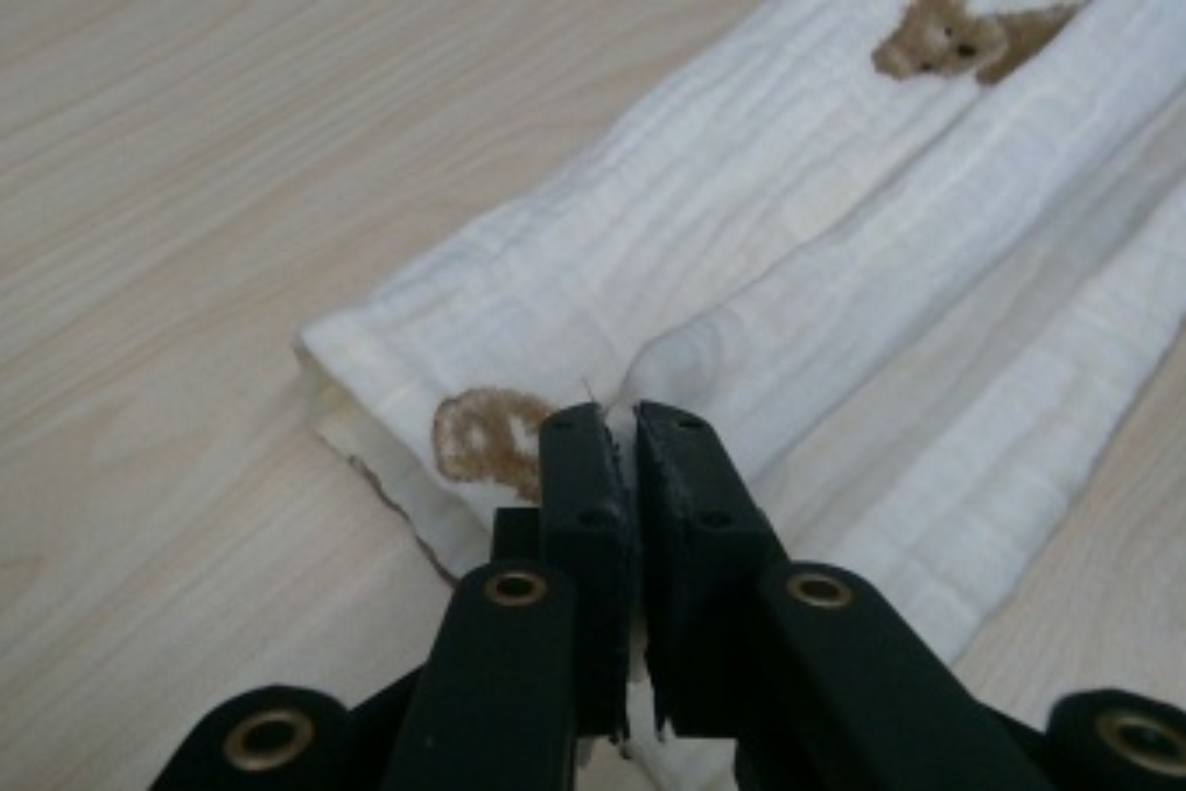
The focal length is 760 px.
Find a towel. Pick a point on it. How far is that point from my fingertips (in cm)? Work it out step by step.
Where the fingertips would meet: at (617, 471), depth ≈ 11.4 cm
Towel: at (855, 257), depth ≈ 17.2 cm
Ahead = object depth - fingertip depth = 17.2 - 11.4 = 5.8 cm
Right of the fingertips ≈ 5.9 cm
Down from the fingertips ≈ -4.5 cm
Straight-line distance = √(ahead² + right² + down²) = √(5.8² + 5.9² + (-4.5)²) = 9.4 cm
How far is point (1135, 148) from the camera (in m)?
0.190
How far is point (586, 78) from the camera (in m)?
0.221
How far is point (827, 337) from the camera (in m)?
0.166
